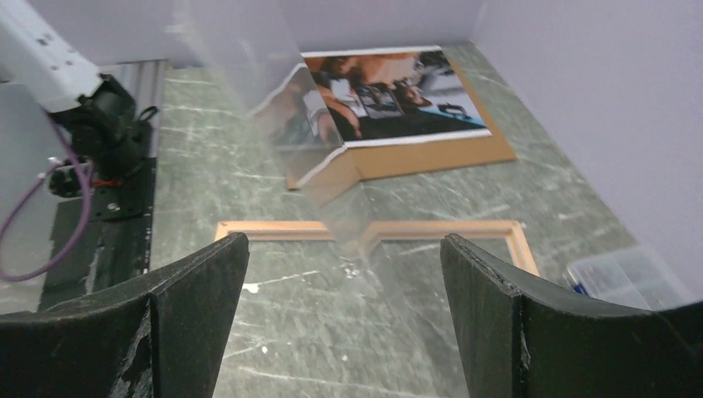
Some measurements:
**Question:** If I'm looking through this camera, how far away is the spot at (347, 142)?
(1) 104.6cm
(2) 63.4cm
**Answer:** 2

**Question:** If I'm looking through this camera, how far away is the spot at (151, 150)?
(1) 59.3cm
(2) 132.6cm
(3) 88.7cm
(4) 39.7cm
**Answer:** 1

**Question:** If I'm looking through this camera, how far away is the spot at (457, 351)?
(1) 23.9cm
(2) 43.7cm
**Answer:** 2

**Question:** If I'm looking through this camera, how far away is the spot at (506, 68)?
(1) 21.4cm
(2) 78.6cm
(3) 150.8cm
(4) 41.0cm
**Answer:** 2

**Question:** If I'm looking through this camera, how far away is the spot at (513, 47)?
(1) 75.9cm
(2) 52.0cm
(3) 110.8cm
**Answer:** 1

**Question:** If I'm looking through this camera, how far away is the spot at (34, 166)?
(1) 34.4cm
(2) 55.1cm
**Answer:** 2

